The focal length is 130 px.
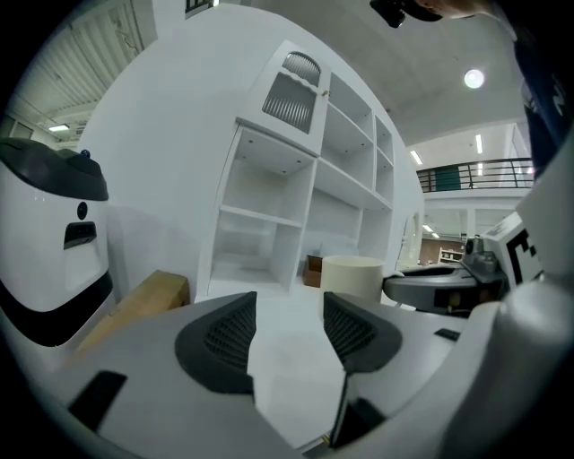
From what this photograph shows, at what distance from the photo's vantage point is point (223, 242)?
611mm

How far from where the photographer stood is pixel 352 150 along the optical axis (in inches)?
29.51

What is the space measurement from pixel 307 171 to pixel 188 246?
1.995 ft

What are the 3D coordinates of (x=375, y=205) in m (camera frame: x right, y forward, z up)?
(0.582, 0.804, 0.157)

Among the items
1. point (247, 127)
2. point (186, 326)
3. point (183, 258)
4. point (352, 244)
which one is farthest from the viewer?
point (352, 244)

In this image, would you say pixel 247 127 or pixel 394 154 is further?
pixel 394 154

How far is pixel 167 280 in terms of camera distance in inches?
17.45

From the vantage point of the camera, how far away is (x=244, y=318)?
0.077 meters

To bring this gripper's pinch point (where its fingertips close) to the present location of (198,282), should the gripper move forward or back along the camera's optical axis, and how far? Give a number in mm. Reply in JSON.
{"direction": "forward", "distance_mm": 198}

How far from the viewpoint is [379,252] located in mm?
819

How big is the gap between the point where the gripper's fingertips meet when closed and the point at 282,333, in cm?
21.8

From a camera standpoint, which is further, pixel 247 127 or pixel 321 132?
pixel 321 132

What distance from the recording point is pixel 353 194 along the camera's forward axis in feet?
2.361

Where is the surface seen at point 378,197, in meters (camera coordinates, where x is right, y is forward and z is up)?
(0.513, 0.670, 0.179)

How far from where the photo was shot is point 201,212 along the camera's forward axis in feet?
1.834

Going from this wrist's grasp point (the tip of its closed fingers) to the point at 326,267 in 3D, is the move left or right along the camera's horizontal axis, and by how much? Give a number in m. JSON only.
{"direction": "right", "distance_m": 0.040}

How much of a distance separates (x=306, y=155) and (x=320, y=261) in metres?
0.500

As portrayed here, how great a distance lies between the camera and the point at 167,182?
1.592 ft

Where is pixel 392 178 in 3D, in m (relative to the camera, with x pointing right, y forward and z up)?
(0.730, 0.778, 0.354)

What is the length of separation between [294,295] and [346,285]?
14.11 inches

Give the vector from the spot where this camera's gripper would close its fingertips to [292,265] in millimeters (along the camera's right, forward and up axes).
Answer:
(8, 332, -69)

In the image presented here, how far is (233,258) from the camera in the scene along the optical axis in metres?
0.569

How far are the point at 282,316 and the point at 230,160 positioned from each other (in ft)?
1.423

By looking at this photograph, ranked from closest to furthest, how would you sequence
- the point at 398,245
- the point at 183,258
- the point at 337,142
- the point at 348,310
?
the point at 348,310 < the point at 183,258 < the point at 337,142 < the point at 398,245

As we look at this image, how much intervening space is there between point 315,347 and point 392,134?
53.77 inches

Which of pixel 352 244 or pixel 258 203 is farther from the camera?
pixel 352 244

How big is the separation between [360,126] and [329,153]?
1.019 ft
